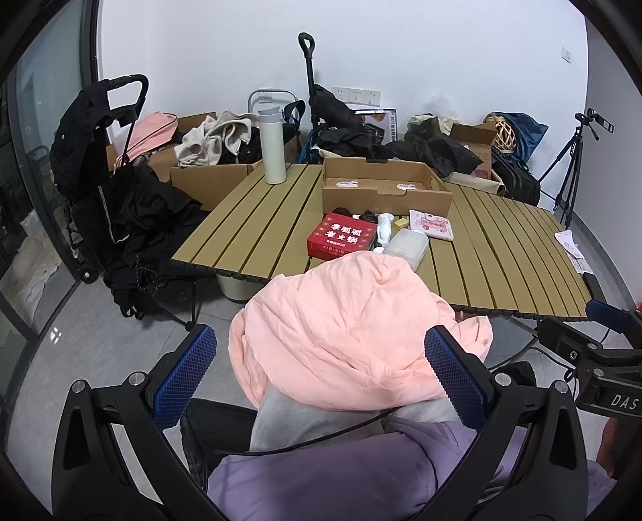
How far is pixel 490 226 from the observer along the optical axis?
1.792 feet

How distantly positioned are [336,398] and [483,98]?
4.687ft

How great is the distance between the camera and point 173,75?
42.53 inches

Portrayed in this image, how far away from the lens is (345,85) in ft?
3.460

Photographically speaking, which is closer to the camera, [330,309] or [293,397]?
[293,397]

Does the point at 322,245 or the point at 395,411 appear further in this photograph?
the point at 322,245

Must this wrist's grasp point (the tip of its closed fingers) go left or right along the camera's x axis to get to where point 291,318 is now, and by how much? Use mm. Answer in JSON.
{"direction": "left", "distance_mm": 35}

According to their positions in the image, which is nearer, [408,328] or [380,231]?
[408,328]

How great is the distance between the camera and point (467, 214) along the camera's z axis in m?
0.587

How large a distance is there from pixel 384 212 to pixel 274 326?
0.379 m

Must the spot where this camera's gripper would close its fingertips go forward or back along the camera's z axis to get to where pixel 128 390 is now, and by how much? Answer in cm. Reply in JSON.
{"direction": "back", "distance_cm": 7.7}

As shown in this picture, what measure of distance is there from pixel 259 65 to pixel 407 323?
56.09 inches

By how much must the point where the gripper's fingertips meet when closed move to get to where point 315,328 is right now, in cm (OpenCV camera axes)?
(-0.2, 5.3, 15.7)

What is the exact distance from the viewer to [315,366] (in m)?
0.269

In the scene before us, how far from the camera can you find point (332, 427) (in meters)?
0.229

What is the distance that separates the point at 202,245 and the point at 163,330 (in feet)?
2.077

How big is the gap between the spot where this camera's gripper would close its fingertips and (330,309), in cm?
17.6

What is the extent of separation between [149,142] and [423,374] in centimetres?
155.6

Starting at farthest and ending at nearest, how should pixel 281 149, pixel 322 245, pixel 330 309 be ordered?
pixel 281 149, pixel 322 245, pixel 330 309

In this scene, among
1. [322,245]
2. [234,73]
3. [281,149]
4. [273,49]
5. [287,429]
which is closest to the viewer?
[287,429]

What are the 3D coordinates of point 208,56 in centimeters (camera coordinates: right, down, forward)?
(-65.2, -118.8, 100.2)

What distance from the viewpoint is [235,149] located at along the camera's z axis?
2.737 feet

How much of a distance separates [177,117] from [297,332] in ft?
5.589

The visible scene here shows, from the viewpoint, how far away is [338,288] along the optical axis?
0.324 meters

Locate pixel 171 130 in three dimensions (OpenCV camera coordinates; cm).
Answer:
(-85.6, -73.0, 112.1)

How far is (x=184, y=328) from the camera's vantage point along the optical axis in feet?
2.864

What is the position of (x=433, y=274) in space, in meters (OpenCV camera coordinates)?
(0.211, 0.035, 0.419)
